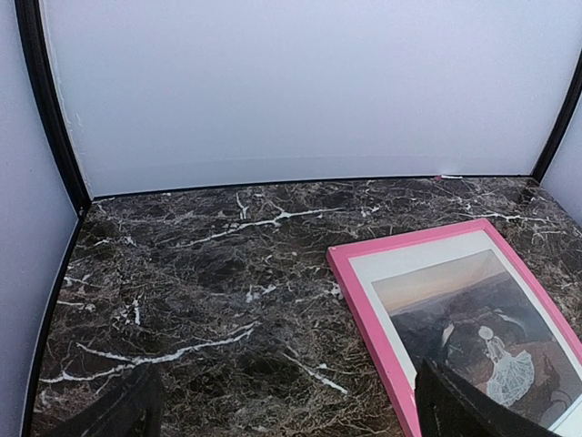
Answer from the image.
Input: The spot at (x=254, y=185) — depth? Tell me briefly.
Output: Measured from the camera, the spot at (x=254, y=185) is 59.3 cm away.
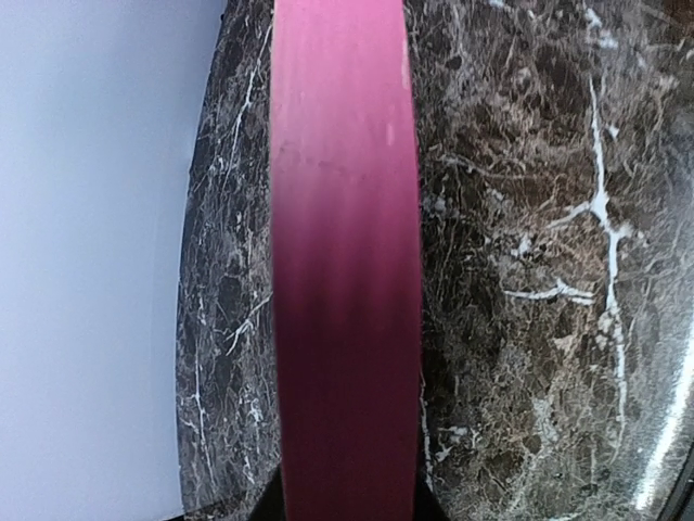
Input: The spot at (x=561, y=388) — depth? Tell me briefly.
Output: Measured from the camera, the spot at (x=561, y=388) is 23.2 cm away.
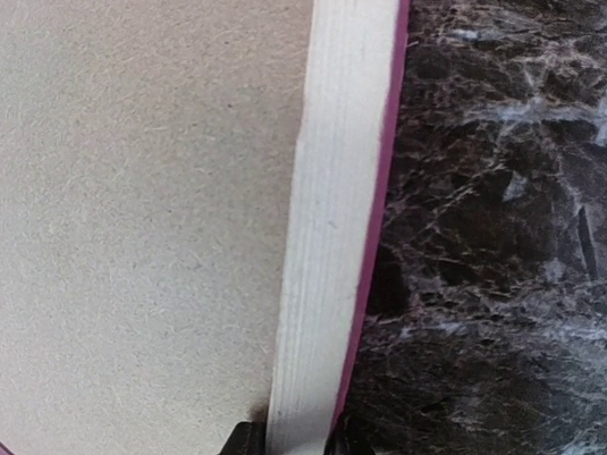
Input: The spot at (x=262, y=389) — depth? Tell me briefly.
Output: Measured from the camera, the spot at (x=262, y=389) is 9.2 cm away.
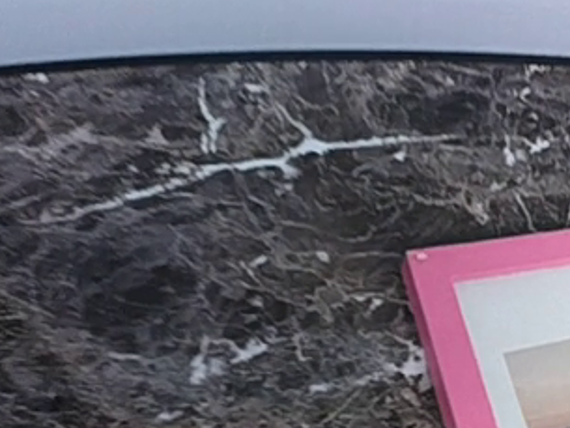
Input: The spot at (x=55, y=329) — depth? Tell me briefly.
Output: Measured from the camera, the spot at (x=55, y=329) is 33.9 cm away.
